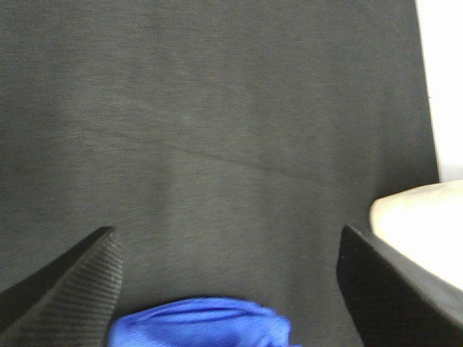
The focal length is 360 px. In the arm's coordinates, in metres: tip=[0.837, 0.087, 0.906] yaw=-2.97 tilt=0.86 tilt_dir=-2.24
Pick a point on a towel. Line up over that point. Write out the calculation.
Towel: at (202, 322)
Where the gripper would land: (62, 232)
Error right in the image: about 0.113 m
Error up in the image: about -0.074 m
Image right, in the arm's axes = (cos(yaw), sin(yaw)) = (cos(-2.97), sin(-2.97)) = (-0.985, -0.171)
Image up, in the arm's axes = (-sin(yaw), cos(yaw)) = (0.171, -0.985)
Move = error right * image right + error up * image up = 0.113 * (-0.985, -0.171) + (-0.074) * (0.171, -0.985) = (-0.124, 0.054) m
New position = tip + move = (0.837, 0.087) + (-0.124, 0.054) = (0.713, 0.141) m
Distance to move = sqrt((-0.124)^2 + 0.054^2) = 0.135 m
Lined up before the move (within 0.02 m)? 0.135 >= 0.02, so no
